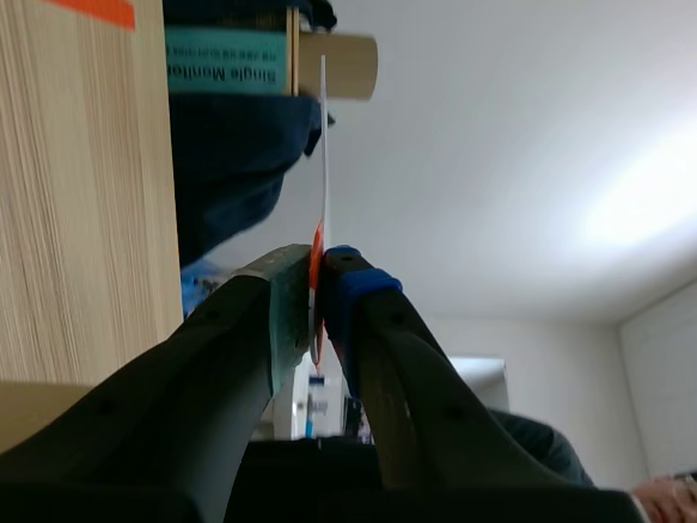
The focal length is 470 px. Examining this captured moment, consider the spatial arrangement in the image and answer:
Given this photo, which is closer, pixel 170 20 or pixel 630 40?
pixel 170 20

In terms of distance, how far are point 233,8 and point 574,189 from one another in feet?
4.231

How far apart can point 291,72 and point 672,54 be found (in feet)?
3.139

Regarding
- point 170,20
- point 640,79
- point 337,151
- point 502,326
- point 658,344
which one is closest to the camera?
point 170,20

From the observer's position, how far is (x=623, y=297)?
2.172m

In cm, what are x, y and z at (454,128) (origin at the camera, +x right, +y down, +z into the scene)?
(29.0, -36.5, 125.9)

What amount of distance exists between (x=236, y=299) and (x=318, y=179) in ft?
4.716

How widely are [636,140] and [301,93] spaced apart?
3.586ft

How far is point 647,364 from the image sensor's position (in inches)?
88.83

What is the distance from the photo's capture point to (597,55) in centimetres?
102.1

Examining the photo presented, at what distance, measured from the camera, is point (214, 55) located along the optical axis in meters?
0.502

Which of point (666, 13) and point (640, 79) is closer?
point (666, 13)

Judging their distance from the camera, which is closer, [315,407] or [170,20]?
[170,20]

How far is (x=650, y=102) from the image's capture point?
1.124 metres

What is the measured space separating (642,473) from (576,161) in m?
1.808

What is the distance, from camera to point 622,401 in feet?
7.821

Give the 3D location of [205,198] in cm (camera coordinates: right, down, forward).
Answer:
(-17.6, -7.7, 57.6)

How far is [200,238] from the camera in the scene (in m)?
0.621

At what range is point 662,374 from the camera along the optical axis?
7.015 feet

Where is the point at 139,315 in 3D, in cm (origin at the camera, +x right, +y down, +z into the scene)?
(-18.1, 4.7, 40.9)

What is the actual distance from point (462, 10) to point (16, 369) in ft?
3.277

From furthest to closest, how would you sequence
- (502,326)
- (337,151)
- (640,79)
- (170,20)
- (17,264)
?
(502,326), (337,151), (640,79), (170,20), (17,264)

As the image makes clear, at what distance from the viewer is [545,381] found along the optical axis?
7.987 feet
